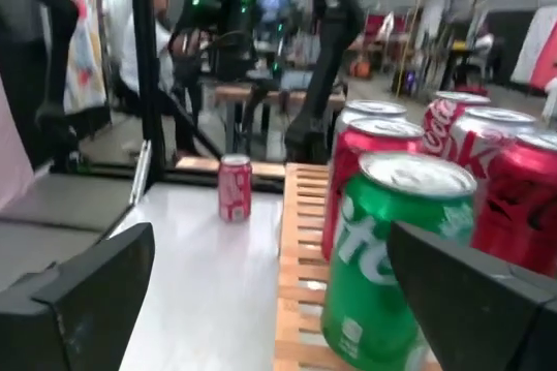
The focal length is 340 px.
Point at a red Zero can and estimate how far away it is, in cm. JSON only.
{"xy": [236, 161], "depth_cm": 62.7}
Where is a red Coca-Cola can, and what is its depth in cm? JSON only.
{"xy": [486, 129], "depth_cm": 29.3}
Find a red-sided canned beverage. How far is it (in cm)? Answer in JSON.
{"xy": [446, 107], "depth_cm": 37.4}
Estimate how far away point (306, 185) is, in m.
0.451
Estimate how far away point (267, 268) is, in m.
0.552
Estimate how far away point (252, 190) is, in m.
0.801
